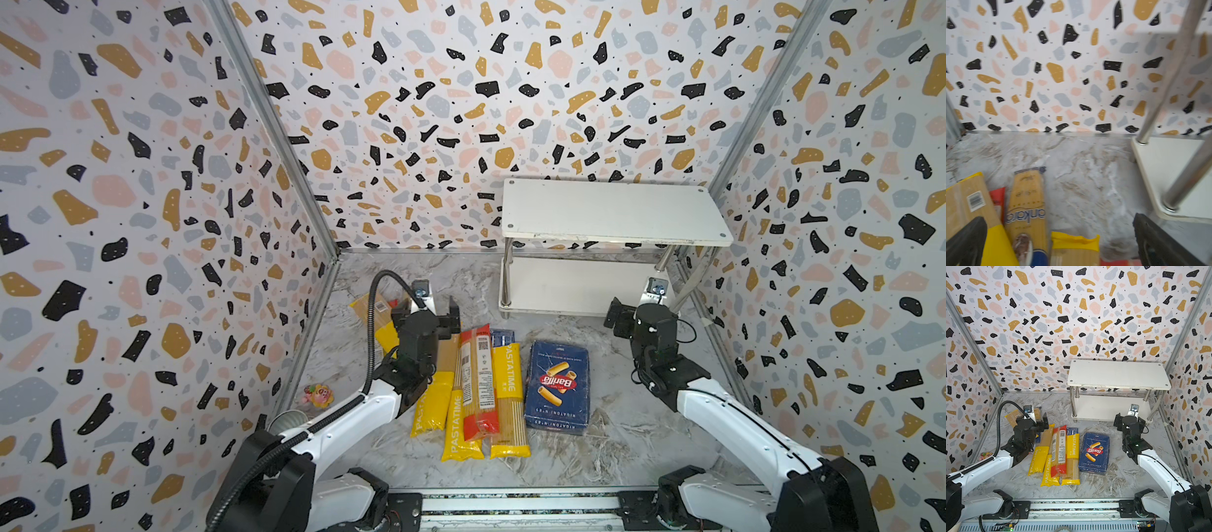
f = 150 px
- lateral gap from the fingertips to the barcode seen at <976, 201>: left by 15.7cm
- the barcode seen at <976, 201> depth along approach from fingertips: 14.6cm
